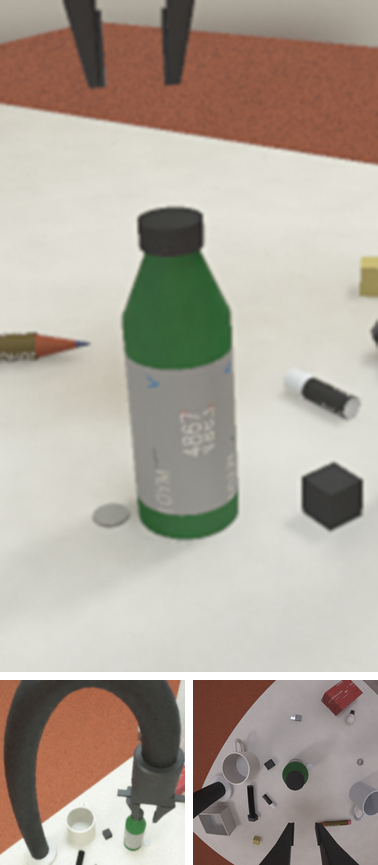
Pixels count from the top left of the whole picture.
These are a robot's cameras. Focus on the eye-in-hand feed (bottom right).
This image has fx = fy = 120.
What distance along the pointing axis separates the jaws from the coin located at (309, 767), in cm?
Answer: 20.7cm forward.
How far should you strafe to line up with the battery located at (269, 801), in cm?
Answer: 9.5cm to the left, roughly.
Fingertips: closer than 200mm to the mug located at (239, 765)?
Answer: nope
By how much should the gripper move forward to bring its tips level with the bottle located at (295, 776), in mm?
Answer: 51mm.
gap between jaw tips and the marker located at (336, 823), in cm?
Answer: 25.8cm from the fingertips.
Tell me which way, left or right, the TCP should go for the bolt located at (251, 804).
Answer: For the bolt located at (251, 804), it's left.
